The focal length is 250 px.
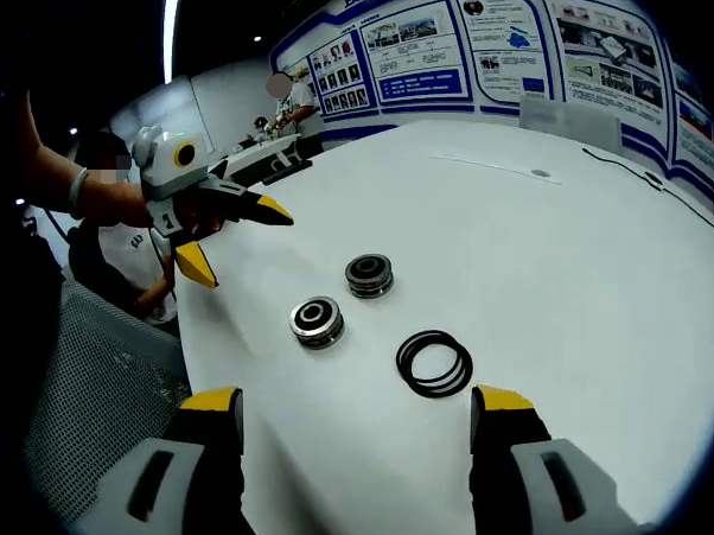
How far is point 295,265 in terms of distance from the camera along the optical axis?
283 mm

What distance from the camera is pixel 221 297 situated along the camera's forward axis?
0.885 ft

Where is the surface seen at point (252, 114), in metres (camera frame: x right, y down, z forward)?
(-1.862, -2.738, 3.590)

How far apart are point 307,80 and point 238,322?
4.052 m

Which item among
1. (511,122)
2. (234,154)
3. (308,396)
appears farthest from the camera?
(234,154)

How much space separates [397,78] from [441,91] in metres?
0.540

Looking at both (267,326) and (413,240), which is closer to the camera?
(267,326)

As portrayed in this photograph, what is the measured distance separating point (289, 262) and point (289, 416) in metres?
0.186

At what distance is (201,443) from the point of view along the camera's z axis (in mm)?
60

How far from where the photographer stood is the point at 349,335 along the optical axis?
18.9 cm

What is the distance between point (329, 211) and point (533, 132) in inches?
34.53

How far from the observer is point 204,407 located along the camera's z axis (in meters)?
0.082

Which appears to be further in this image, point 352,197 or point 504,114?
point 504,114

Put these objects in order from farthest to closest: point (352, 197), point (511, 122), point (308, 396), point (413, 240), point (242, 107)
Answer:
point (242, 107) > point (511, 122) > point (352, 197) > point (413, 240) > point (308, 396)

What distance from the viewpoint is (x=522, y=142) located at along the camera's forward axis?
0.542m

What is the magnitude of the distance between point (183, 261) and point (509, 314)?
10.69 inches

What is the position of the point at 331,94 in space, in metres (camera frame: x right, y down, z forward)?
(-0.352, -2.407, 2.876)

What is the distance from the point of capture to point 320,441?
0.126 m

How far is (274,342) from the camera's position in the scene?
19.9cm

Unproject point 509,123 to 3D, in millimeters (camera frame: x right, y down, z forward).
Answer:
(1276, -1216, 1570)

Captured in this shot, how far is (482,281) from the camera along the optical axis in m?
0.199

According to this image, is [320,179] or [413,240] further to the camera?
[320,179]

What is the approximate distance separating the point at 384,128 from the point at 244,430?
3.115 metres
